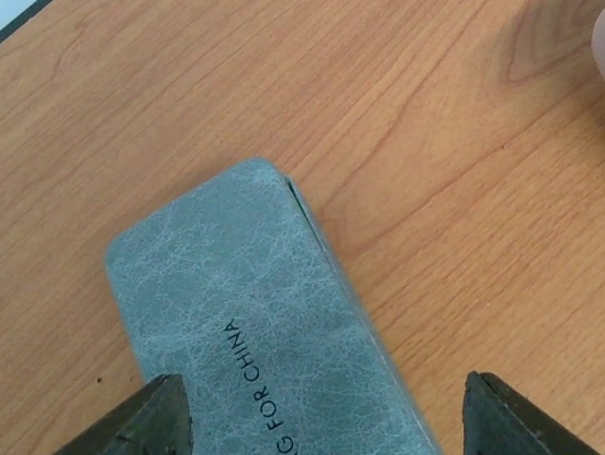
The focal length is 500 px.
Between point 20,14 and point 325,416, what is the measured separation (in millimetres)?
283

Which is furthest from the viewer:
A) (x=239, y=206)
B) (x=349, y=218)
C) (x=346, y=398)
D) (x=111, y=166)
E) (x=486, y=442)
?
(x=111, y=166)

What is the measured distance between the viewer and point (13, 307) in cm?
20.5

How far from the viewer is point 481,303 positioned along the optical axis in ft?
0.534

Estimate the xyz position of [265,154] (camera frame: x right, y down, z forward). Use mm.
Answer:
(-14, -29, 199)

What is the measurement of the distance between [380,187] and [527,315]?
67mm

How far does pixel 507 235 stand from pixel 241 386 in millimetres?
101

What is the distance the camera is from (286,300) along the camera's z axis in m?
0.143

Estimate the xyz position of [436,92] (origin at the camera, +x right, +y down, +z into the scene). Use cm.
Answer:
(5.2, -5.2, 19.0)

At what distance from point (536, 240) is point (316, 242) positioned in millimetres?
77

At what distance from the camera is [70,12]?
0.250m

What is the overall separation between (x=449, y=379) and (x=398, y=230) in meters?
0.053

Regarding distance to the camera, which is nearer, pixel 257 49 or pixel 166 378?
pixel 166 378

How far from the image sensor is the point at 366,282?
0.174 m

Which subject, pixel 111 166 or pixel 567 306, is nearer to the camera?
pixel 567 306

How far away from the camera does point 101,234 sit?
0.675ft

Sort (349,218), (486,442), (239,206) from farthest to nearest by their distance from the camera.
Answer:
(349,218), (239,206), (486,442)

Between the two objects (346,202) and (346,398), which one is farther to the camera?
(346,202)

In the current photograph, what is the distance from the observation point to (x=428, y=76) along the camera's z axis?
0.193 metres

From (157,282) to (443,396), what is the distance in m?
0.098

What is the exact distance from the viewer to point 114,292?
15.8 centimetres

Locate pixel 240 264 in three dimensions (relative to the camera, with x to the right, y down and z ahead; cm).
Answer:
(-1.8, 1.1, 14.9)

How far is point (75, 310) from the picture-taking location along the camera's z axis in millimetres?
198
